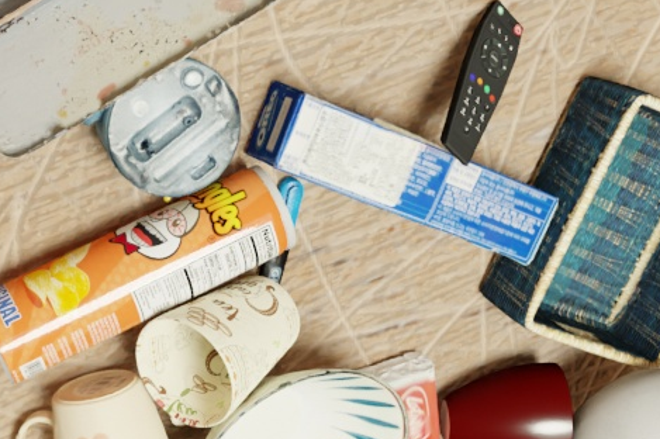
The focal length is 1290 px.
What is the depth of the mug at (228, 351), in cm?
89.4
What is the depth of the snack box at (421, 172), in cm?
90.2
